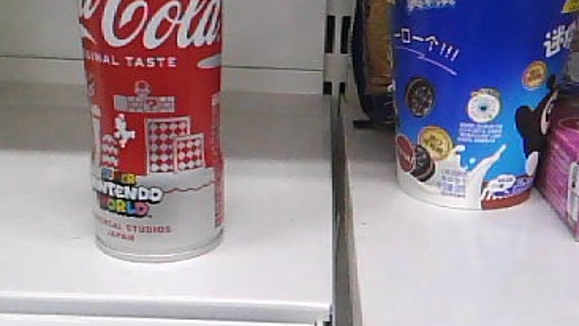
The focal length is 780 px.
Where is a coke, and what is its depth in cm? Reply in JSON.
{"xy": [149, 51], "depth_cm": 27.2}
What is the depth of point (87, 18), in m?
0.276
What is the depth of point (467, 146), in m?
0.352
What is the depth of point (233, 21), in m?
0.578
